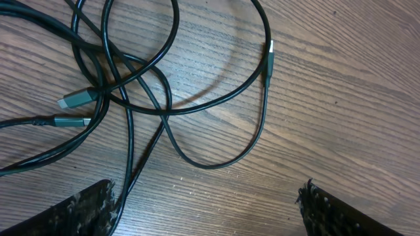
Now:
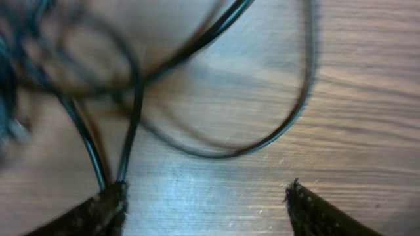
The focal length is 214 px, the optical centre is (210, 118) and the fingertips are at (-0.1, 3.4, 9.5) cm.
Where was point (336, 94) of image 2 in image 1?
[273, 141]
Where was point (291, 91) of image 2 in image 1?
[248, 135]
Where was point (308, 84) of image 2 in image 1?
[259, 132]
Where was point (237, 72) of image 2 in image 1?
[222, 118]
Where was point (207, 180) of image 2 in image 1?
[191, 181]
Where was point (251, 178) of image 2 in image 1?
[217, 184]
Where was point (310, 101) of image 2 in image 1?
[259, 141]
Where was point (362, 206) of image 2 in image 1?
[280, 217]
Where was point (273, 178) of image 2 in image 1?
[231, 187]
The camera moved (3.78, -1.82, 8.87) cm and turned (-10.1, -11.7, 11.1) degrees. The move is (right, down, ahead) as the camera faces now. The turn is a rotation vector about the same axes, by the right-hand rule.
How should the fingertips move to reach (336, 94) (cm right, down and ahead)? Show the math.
In image 1: (273, 141)
Lens distortion: small, but the shift is too small to rely on once the turn is undone
Depth by eye ≈ 14.6 cm
Right of the camera = (x − centre x) × depth / focal length = (336 − 210) × 14.6 / 214 = 8.6 cm
Down from the camera = (y − centre y) × depth / focal length = (94 − 118) × 14.6 / 214 = -1.6 cm
Offset = (right, down, depth) − fingertips = (8.6, -1.6, 14.6) − (-0.1, 3.4, 9.5) = (8.7, -5.0, 5.1) cm
Is that point where the fingertips would close? no
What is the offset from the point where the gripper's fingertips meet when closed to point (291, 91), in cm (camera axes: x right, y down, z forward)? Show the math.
In image 1: (248, 135)
Lens distortion: small
With the camera's turn undone = (248, 135) rotated by (10.1, 11.7, -11.1) degrees = (295, 85)
Shift in y = 85 − 91 = -6 px, too small to triangulate
Depth by eye ≈ 14.1 cm
Right of the camera = (x − centre x) × depth / focal length = (291 − 210) × 14.1 / 214 = 5.3 cm
Down from the camera = (y − centre y) × depth / focal length = (91 − 118) × 14.1 / 214 = -1.8 cm
Offset = (right, down, depth) − fingertips = (5.3, -1.8, 14.1) − (-0.1, 3.4, 9.5) = (5.4, -5.2, 4.6) cm
Is that point where the fingertips would close? no
